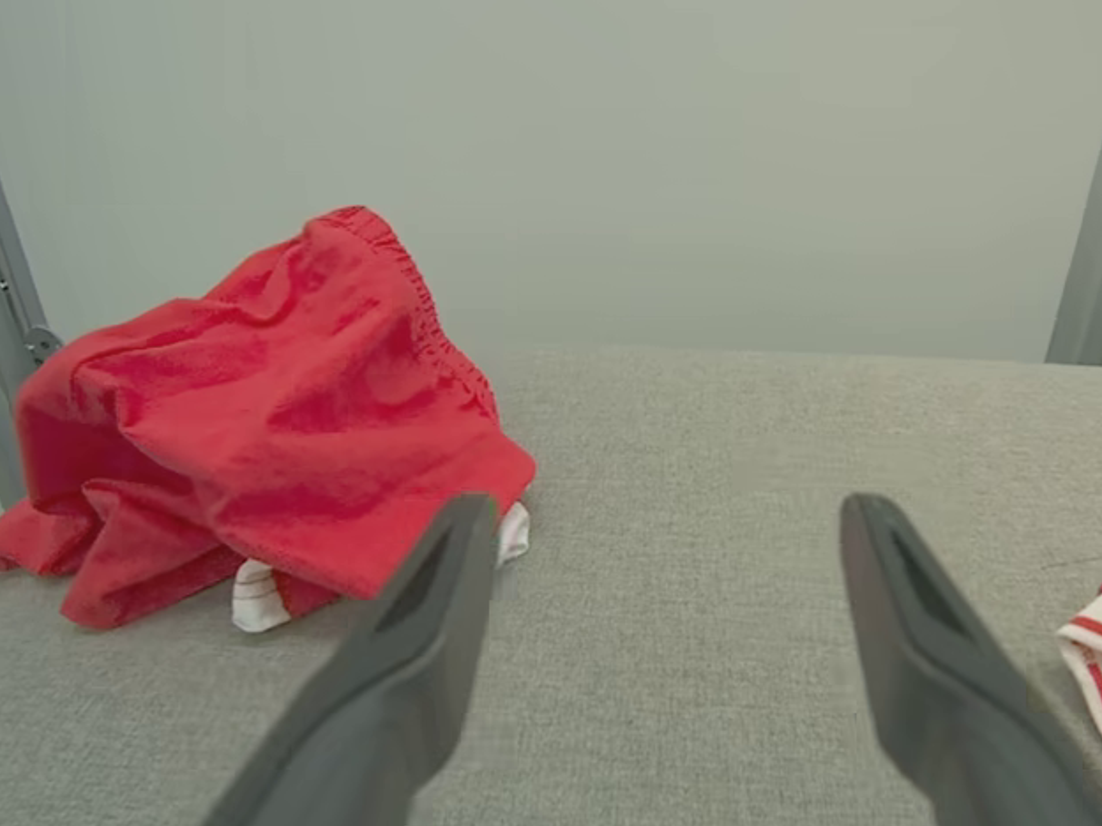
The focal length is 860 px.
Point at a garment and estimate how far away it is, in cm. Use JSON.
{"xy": [256, 428], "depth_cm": 25.6}
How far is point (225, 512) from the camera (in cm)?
25.5
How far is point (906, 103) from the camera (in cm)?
68.2
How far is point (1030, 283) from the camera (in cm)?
75.1
